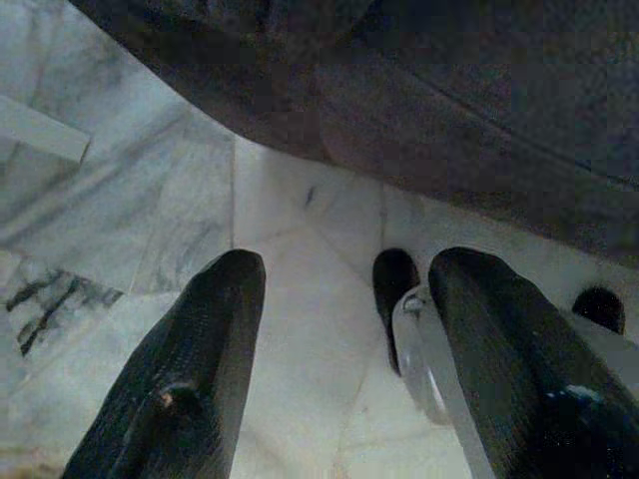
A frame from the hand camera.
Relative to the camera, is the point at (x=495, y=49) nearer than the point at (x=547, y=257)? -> yes
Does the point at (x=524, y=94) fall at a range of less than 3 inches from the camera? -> no
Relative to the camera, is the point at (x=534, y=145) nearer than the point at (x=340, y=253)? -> yes
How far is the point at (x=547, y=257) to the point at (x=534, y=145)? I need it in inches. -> 17.7 inches
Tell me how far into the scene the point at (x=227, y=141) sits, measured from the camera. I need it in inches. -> 26.1 inches
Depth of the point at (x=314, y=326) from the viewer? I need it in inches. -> 24.7 inches
